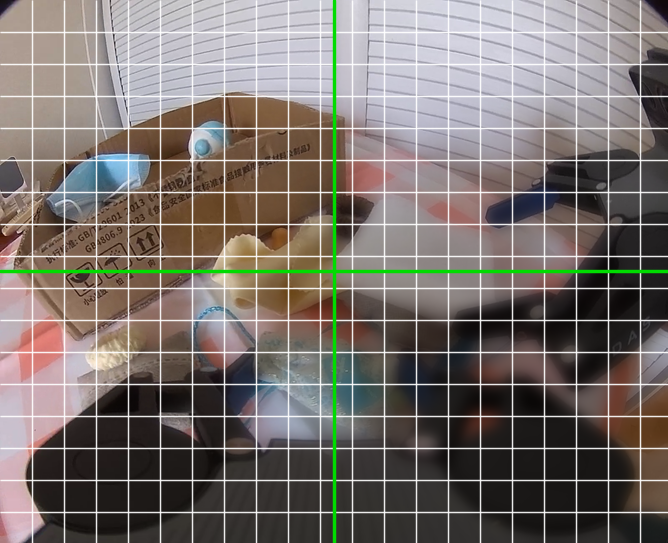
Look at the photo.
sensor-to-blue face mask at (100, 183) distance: 0.251 meters
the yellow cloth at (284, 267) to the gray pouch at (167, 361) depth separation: 0.032 meters
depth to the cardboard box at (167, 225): 0.174 meters
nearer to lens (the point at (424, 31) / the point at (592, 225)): the point at (424, 31)
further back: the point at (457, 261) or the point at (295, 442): the point at (457, 261)
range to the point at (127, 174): 0.242 meters
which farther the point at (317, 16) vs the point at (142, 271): the point at (317, 16)
